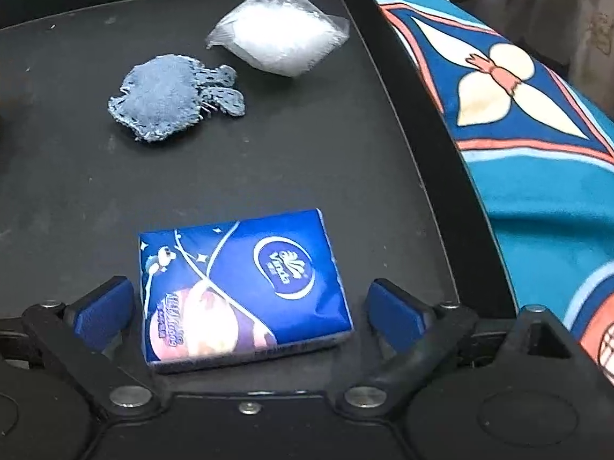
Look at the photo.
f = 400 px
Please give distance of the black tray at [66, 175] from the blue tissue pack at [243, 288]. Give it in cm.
12.2 cm or so.

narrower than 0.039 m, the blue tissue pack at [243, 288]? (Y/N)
N

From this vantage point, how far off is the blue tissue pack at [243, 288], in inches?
It's roughly 4.6 in from the lens.

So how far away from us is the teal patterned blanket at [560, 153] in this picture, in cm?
The camera is 19.7 cm from the teal patterned blanket at [560, 153].

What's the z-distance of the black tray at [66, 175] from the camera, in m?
Close to 0.189 m.

